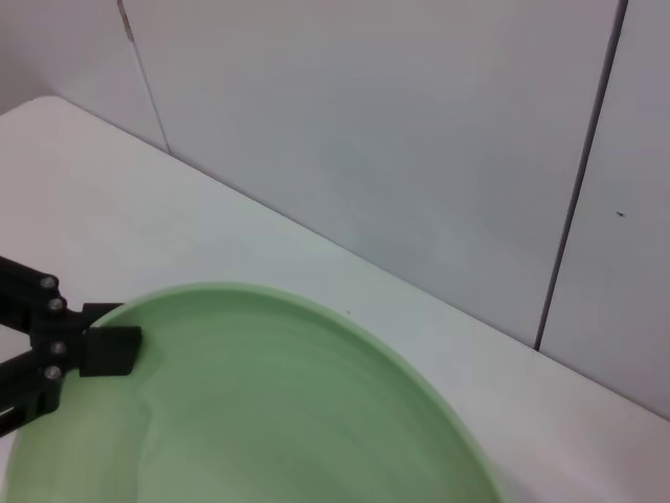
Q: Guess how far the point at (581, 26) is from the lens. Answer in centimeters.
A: Around 29.2 centimeters.
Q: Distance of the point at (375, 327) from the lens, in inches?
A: It's about 18.5 inches away.
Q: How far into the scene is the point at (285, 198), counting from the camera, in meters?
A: It's about 0.546 meters away.
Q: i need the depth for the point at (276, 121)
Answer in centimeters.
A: Roughly 48.6 centimeters from the viewpoint.
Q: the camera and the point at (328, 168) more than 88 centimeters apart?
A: nope
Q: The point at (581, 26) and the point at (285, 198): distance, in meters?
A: The distance is about 0.304 meters.
